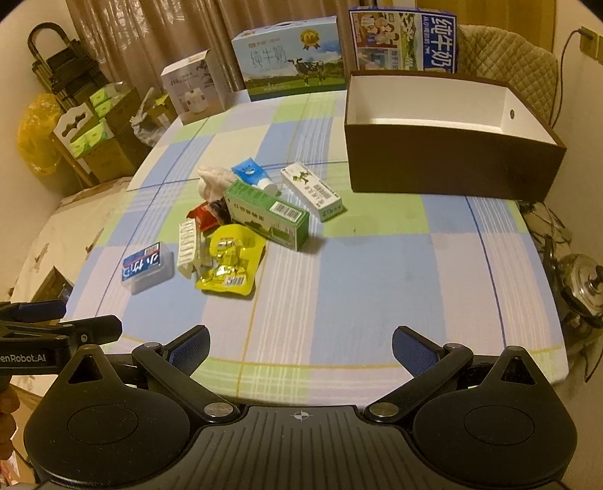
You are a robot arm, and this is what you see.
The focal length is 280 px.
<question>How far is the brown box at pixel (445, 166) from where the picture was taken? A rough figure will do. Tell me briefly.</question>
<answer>Estimated at 34 cm.</answer>
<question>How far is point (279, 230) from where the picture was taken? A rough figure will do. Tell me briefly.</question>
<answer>Estimated at 36 cm.</answer>
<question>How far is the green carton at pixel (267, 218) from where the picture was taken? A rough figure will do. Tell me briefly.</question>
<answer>Estimated at 35 cm.</answer>
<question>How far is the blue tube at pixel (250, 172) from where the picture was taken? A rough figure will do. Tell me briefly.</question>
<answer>Estimated at 49 cm.</answer>
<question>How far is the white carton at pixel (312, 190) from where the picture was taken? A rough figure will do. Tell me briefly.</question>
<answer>Estimated at 40 cm.</answer>
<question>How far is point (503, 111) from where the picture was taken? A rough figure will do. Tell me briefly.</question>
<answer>Estimated at 43 cm.</answer>
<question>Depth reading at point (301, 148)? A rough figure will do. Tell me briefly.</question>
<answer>The depth is 52 cm.</answer>
